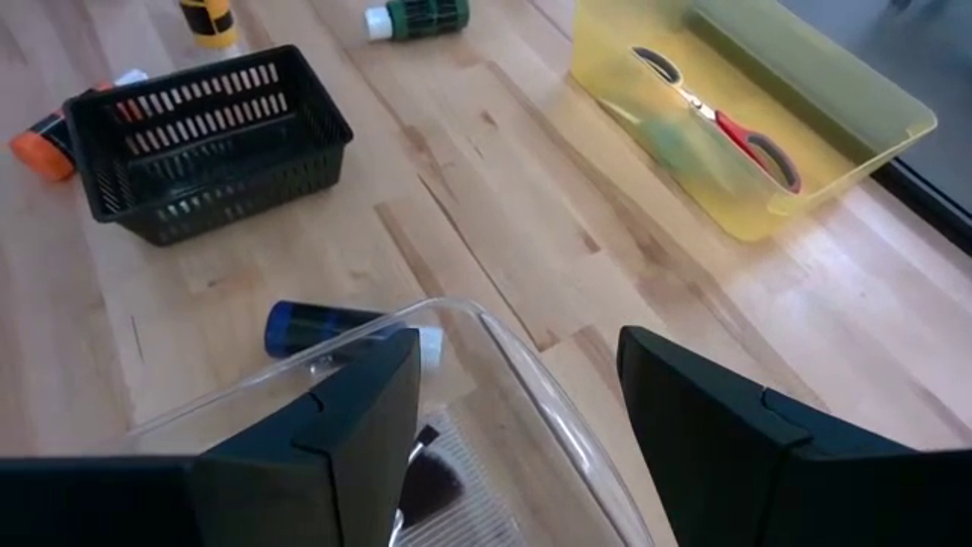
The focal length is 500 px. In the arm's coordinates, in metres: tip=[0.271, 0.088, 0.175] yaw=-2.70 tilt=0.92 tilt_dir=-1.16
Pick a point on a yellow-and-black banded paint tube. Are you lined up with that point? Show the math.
Yellow-and-black banded paint tube: pixel (214, 25)
Where the gripper would land if lowered vertically: (489, 489)
Error right in the image ≈ -0.220 m
Error up in the image ≈ 0.328 m
Image right, in the arm's axes = (cos(yaw), sin(yaw)) = (cos(-2.70), sin(-2.70)) = (-0.904, -0.427)
Image up, in the arm's axes = (-sin(yaw), cos(yaw)) = (0.427, -0.904)
Move = error right × image right + error up × image up = -0.220 × (-0.904, -0.427) + 0.328 × (0.427, -0.904) = (0.339, -0.203) m
Target = tip + move = (0.271, 0.088) + (0.339, -0.203) = (0.610, -0.115) m
Length of the move = √(0.339² + (-0.203)²) = 0.395 m
Lined up (within 0.02 m)? 0.395 ≥ 0.02, so no
